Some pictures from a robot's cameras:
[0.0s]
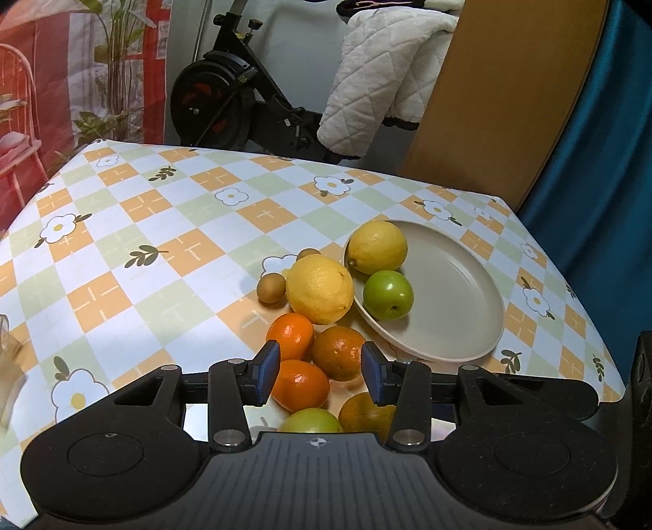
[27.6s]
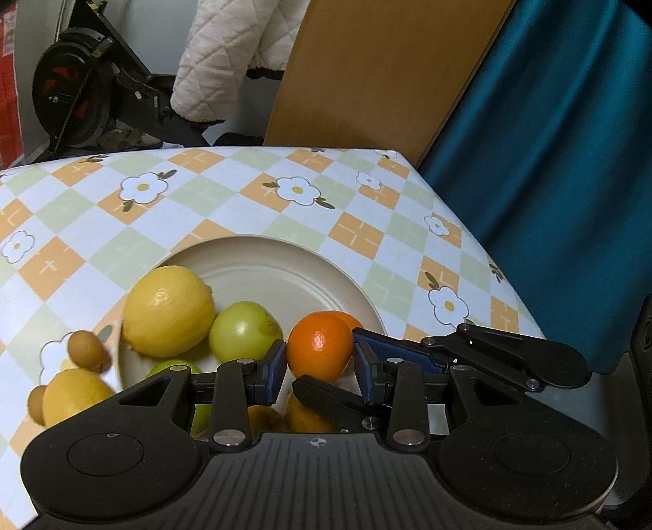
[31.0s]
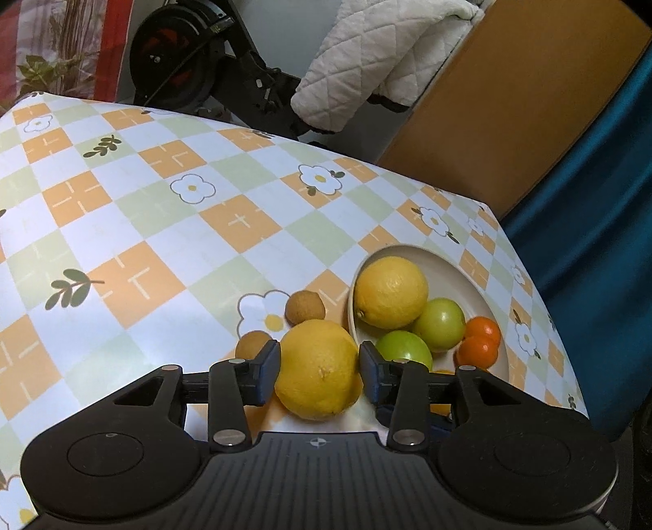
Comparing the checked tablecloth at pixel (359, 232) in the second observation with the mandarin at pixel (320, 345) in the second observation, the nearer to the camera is the mandarin.
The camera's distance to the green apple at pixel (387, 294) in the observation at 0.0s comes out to 25.9 centimetres.
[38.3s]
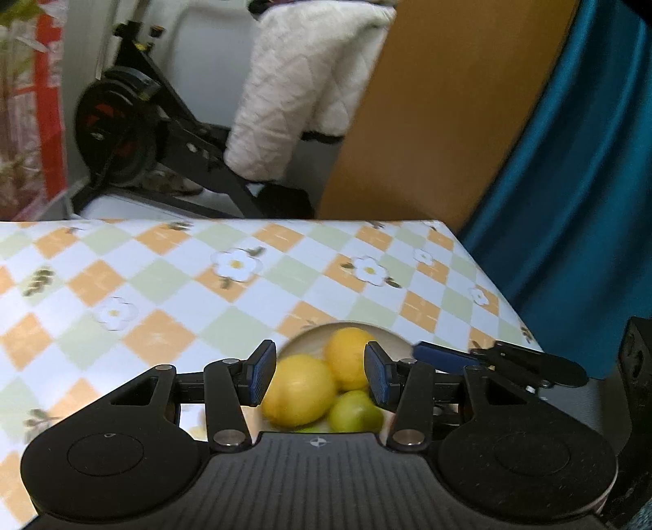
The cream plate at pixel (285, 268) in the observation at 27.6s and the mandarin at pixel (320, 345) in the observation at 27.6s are 12.3 centimetres apart.
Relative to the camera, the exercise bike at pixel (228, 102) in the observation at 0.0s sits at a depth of 104.1 centimetres.
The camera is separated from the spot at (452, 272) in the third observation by 31.6 centimetres.
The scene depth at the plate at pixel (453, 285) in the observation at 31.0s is 31.7 centimetres.
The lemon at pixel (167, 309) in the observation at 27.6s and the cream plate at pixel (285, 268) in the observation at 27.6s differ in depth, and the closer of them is the lemon.
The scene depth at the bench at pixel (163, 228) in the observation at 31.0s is 22.2 centimetres.
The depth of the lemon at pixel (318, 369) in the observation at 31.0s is 14.6 centimetres.
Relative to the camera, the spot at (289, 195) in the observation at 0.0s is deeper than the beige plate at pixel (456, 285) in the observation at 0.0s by 6.7 centimetres.
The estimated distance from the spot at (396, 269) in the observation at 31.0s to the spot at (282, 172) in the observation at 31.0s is 18.4 centimetres.
